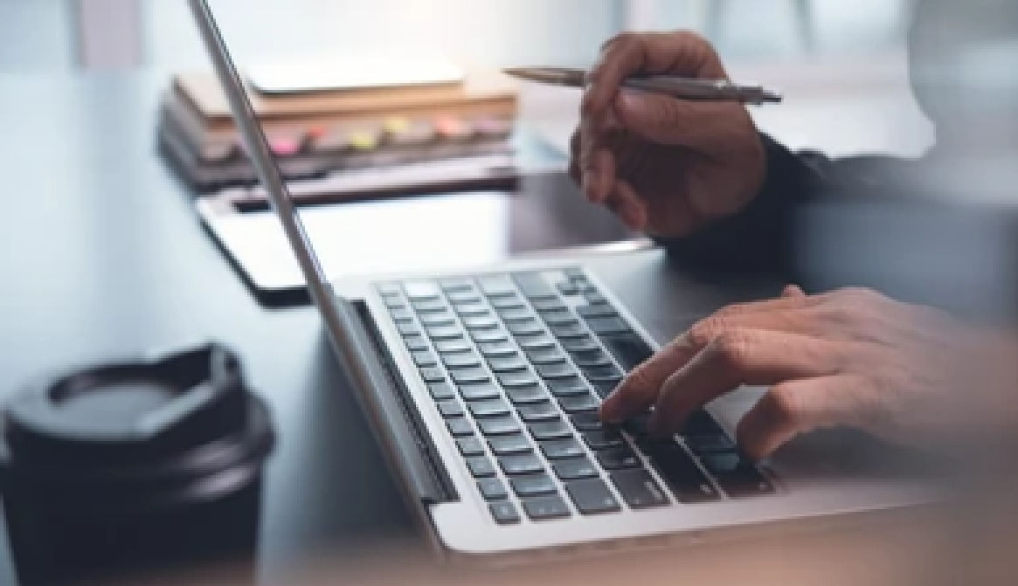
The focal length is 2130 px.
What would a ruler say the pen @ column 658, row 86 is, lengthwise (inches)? ~5.3 in
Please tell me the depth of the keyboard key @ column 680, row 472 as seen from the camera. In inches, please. ~29.9 in
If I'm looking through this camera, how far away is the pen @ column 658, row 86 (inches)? ~40.5 in
